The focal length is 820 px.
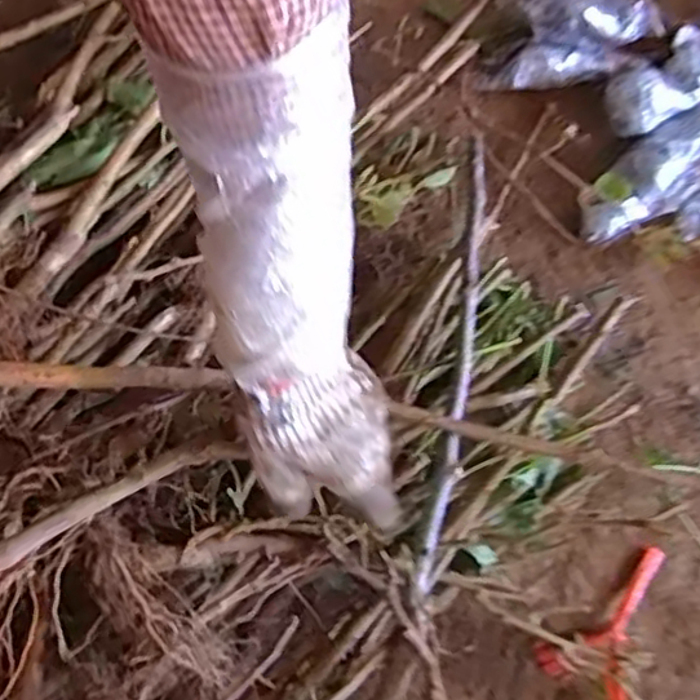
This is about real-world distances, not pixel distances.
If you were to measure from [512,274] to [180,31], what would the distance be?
49.0 centimetres

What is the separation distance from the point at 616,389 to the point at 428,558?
0.787 ft

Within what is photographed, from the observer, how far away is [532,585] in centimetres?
66.2

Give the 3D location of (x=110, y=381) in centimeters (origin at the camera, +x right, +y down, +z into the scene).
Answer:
(-15.7, 2.1, 52.2)

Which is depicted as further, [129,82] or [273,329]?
[129,82]

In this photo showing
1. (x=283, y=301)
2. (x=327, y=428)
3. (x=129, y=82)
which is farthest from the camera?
(x=129, y=82)

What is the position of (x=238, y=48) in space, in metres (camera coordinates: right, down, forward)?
(-0.035, -0.094, 0.250)

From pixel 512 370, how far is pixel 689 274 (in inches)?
6.91

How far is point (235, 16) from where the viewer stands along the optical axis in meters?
0.237

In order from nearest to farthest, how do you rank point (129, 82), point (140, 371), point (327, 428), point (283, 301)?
1. point (283, 301)
2. point (327, 428)
3. point (140, 371)
4. point (129, 82)

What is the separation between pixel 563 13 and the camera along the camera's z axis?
69.1cm

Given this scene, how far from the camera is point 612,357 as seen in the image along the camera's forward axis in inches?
27.74

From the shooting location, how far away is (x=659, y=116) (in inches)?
27.27

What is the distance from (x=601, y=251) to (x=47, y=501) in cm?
48.8

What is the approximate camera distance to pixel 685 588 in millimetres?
681

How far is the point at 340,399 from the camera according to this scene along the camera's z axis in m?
0.435

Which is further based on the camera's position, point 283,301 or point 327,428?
point 327,428

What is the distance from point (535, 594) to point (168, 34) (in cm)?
54.3

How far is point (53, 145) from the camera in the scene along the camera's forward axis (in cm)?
59.2

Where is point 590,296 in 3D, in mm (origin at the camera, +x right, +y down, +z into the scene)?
(200, -46, 715)

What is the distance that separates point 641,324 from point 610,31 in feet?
0.795

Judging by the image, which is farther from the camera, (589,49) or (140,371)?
(589,49)

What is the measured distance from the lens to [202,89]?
268 mm
